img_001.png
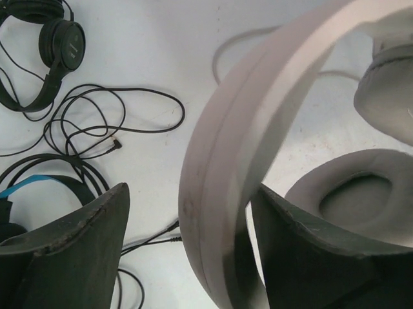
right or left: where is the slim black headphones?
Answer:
left
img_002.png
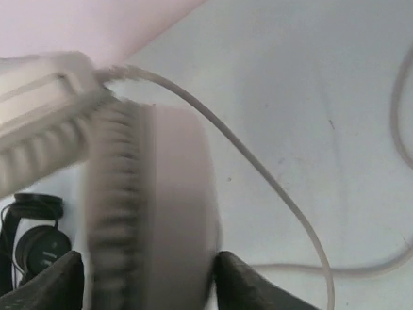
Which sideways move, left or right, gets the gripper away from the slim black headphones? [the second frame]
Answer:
right
